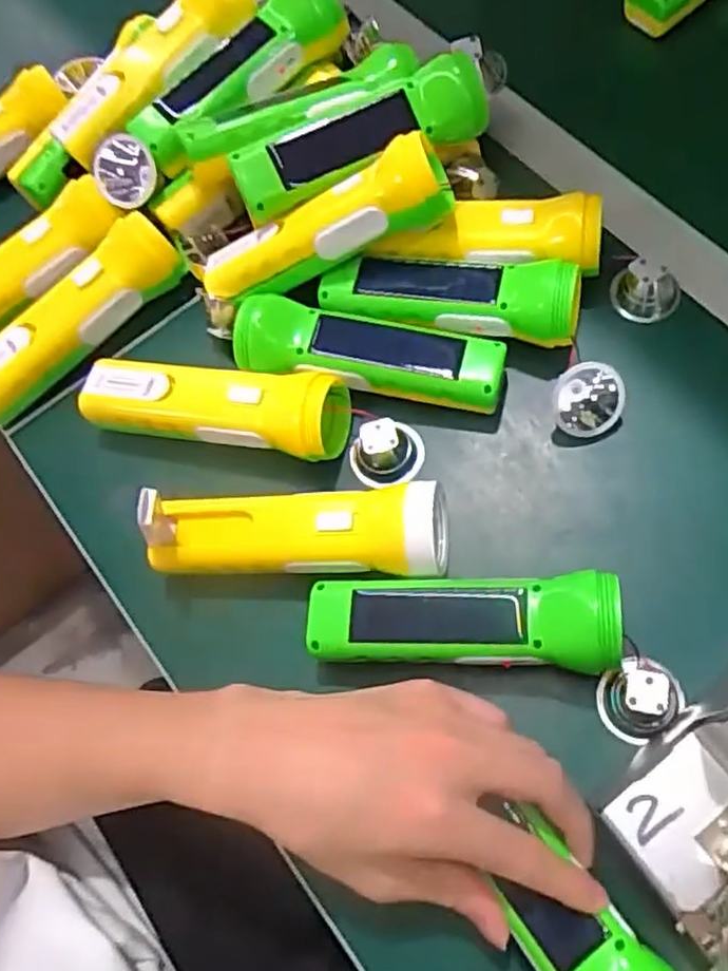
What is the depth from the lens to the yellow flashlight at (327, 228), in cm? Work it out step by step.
Edges: (207, 297), (436, 152)
True size parallel to the image plane ≈ 17.1 cm
Size in pixels = sqrt((436 - 207)^2 + (297 - 152)^2) = 271 px
Focal length ≈ 730 px
Distance from the camera = focal length * true size / size in pixels = 730 * 17.1 / 271 = 46.1 cm
